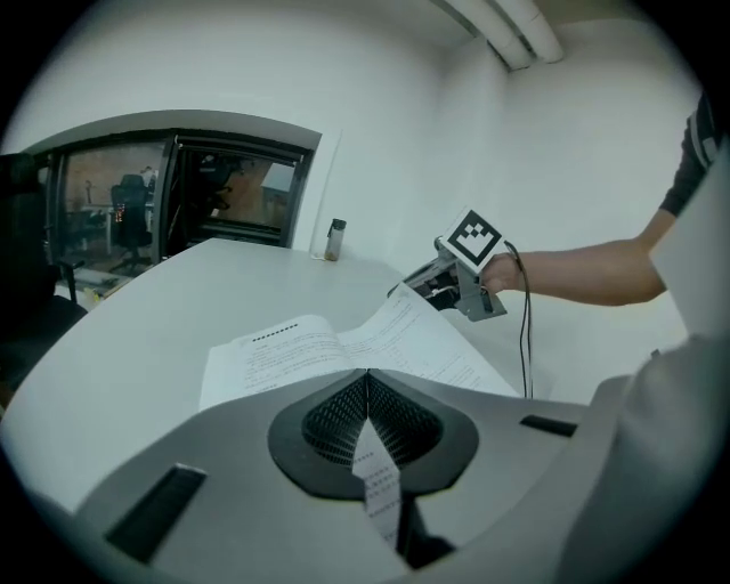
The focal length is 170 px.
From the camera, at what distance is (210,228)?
1138 millimetres

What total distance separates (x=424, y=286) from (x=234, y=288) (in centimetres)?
39.0

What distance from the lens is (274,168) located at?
125.4 cm

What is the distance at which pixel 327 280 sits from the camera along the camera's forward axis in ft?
1.78

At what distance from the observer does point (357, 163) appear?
30.79 inches

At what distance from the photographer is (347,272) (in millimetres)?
686

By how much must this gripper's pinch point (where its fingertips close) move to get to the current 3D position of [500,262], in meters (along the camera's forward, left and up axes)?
(0.094, -0.180, 0.091)

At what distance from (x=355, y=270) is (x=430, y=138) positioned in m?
0.96

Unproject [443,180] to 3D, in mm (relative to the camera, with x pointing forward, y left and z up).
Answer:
(749, -394, 557)

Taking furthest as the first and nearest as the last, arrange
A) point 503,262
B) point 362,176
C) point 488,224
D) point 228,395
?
1. point 362,176
2. point 503,262
3. point 488,224
4. point 228,395

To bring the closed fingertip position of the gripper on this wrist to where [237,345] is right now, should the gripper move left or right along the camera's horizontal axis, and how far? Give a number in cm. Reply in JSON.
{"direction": "left", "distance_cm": 18.1}

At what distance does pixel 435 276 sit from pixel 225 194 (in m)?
1.83

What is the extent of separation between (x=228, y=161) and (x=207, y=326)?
171.9 centimetres

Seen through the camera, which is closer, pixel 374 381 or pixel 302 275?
pixel 374 381

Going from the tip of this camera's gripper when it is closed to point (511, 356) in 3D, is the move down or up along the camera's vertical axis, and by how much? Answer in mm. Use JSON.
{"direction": "down", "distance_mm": 129}

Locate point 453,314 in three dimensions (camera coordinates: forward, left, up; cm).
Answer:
(55.2, -30.1, -8.4)

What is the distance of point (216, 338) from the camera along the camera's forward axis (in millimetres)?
196

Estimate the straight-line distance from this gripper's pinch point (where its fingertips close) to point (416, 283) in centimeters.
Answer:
16.6

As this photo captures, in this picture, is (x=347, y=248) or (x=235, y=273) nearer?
(x=235, y=273)

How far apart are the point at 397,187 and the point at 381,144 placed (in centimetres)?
26.2

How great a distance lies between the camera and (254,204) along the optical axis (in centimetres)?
130.0

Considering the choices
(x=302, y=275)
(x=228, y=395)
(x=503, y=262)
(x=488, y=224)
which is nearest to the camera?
(x=228, y=395)

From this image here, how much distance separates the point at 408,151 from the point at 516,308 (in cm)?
99.9

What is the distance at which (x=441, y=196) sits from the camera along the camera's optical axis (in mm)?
758

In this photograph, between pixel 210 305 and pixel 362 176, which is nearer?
pixel 210 305

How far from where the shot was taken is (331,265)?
725 millimetres

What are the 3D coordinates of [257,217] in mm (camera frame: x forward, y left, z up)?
(1352, 990, 663)
